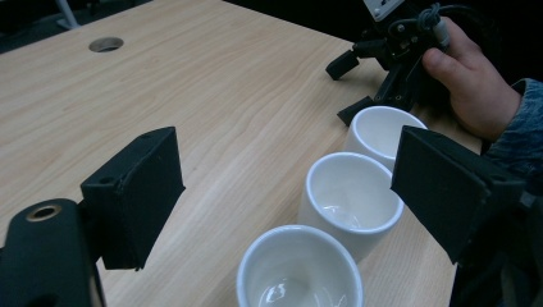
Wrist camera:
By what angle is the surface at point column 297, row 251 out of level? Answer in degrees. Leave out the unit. 80
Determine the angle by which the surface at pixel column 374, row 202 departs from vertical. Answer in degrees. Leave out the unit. 14
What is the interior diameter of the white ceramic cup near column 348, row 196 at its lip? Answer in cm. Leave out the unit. 5.7
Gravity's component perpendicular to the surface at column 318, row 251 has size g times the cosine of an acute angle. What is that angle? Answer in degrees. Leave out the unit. 80
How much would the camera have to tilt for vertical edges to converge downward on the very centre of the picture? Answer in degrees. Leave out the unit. 42
